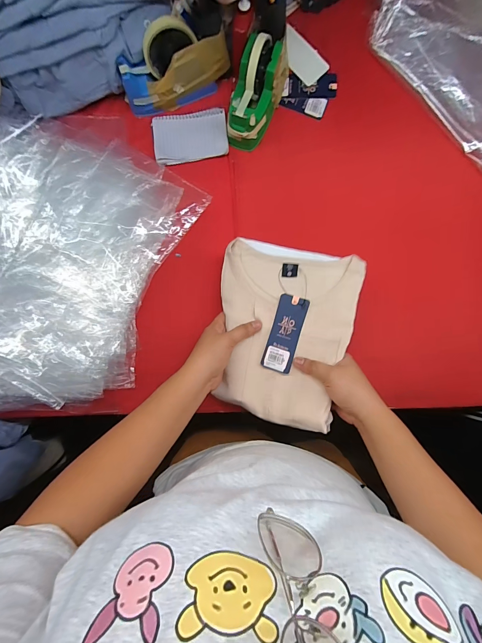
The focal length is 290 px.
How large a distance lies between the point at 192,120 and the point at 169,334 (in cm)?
39.8

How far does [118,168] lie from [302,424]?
0.54m

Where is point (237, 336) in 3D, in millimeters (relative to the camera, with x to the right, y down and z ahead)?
(-6, 22, 445)

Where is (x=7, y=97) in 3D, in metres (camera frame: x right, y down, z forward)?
(-0.388, -0.371, 0.489)

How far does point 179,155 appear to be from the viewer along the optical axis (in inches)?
21.39

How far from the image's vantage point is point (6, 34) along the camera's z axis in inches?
16.47

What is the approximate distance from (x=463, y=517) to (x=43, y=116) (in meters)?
0.86

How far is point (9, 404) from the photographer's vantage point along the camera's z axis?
1.753 ft

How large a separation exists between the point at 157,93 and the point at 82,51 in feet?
0.39

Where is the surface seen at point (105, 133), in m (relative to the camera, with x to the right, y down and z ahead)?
(-0.246, -0.341, 0.535)

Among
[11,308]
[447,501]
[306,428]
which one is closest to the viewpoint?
[447,501]

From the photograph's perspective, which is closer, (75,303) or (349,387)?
(349,387)

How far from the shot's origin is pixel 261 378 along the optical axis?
18.65 inches

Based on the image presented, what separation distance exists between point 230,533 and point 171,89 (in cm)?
64.2

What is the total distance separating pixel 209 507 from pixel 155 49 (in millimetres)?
635

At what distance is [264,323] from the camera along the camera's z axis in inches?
18.62

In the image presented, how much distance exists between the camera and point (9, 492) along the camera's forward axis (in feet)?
1.79

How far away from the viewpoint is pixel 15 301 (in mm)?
505

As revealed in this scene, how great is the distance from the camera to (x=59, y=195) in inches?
20.84

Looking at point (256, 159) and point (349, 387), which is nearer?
point (349, 387)

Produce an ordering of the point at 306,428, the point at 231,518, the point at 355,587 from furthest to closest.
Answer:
the point at 306,428
the point at 231,518
the point at 355,587

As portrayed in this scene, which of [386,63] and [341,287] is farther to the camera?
[386,63]

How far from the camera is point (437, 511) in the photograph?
32.7cm
